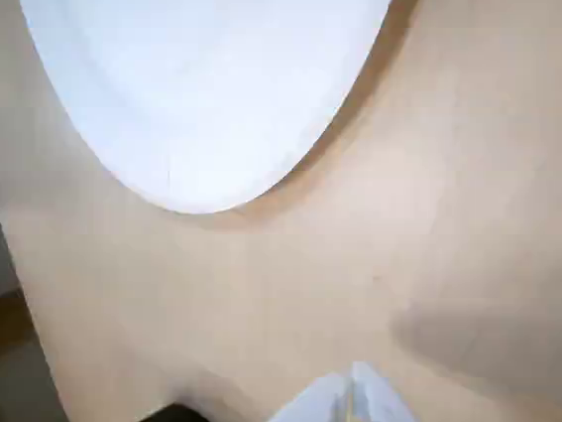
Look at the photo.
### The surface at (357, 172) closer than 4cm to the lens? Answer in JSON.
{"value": false}

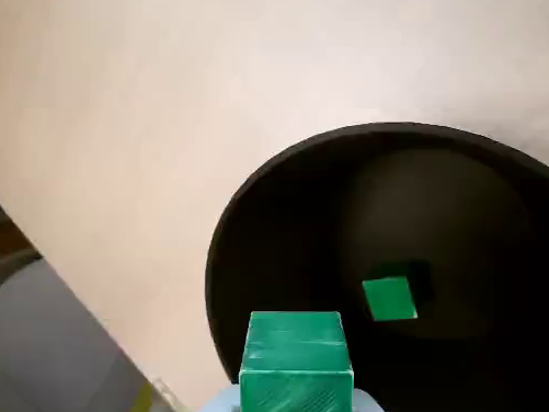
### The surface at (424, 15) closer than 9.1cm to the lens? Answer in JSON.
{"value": false}

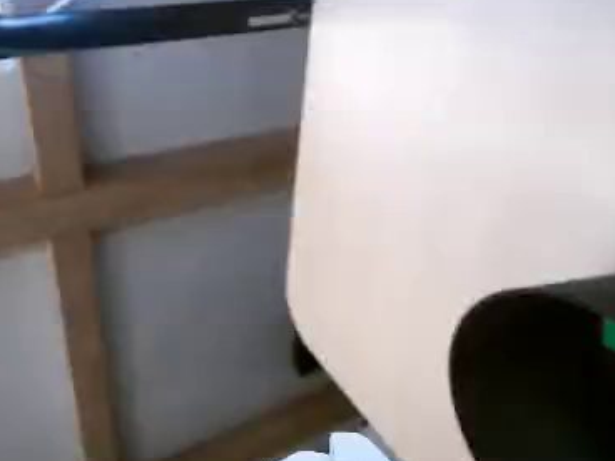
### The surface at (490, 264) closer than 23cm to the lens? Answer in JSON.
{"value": false}

